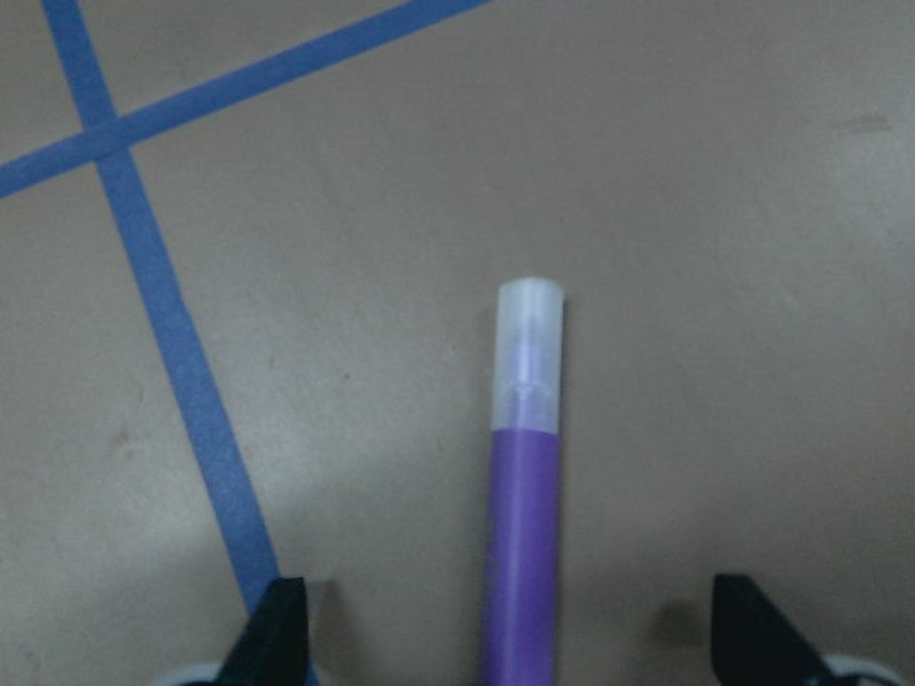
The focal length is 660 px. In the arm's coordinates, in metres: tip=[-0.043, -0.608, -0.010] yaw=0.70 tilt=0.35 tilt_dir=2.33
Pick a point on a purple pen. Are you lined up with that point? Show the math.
Purple pen: pixel (519, 613)
Spot straight below the gripper: (512, 583)
Offset right in the image: about 0.000 m
Offset up in the image: about -0.004 m
Image right, in the arm's axes = (cos(yaw), sin(yaw)) = (cos(0.70), sin(0.70)) = (0.765, 0.644)
Image up, in the arm's axes = (-sin(yaw), cos(yaw)) = (-0.644, 0.765)
Move = offset right * image right + offset up * image up = 0.000 * (0.765, 0.644) + (-0.004) * (-0.644, 0.765) = (0.003, -0.003) m
Target = tip + move = (-0.043, -0.608) + (0.003, -0.003) = (-0.040, -0.611) m
Distance to move = sqrt(0.003^2 + (-0.003)^2) = 0.004 m
Lined up (within 0.02 m)? 0.004 < 0.02, so yes
